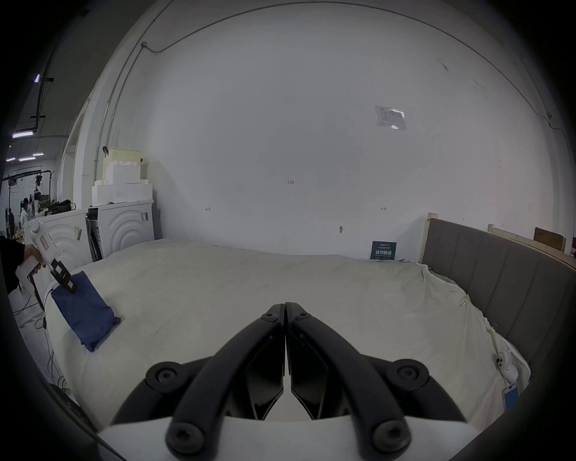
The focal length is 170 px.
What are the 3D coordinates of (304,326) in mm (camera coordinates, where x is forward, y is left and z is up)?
(75, -8, -47)

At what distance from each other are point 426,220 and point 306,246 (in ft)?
2.802

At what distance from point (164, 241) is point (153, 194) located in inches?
24.83

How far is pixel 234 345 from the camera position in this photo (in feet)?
0.198

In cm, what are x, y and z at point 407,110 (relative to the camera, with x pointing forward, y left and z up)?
(80.7, -84.2, 84.9)

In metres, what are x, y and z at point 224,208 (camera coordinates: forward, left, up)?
(1.199, 0.470, 0.165)

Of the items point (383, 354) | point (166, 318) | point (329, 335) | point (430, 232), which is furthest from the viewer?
point (430, 232)

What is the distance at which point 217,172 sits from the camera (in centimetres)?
116.3

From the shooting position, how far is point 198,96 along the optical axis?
1.073m

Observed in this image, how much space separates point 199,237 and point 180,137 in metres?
0.930

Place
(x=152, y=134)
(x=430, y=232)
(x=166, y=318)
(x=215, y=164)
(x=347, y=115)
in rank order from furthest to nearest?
(x=152, y=134) > (x=215, y=164) > (x=347, y=115) > (x=430, y=232) > (x=166, y=318)

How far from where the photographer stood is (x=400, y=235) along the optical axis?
3.249ft

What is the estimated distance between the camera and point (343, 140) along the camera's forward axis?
37.75 inches

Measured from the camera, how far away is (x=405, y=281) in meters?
0.665

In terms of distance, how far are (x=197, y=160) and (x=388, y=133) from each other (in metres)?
1.429

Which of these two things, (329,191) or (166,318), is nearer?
(166,318)

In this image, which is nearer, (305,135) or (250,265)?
(250,265)

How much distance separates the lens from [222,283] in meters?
0.652

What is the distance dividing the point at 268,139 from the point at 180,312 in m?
1.095

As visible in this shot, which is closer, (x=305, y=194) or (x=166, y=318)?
(x=166, y=318)

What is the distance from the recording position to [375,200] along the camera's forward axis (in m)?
0.989

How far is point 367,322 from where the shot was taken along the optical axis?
0.441 meters

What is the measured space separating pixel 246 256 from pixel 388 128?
1252 millimetres
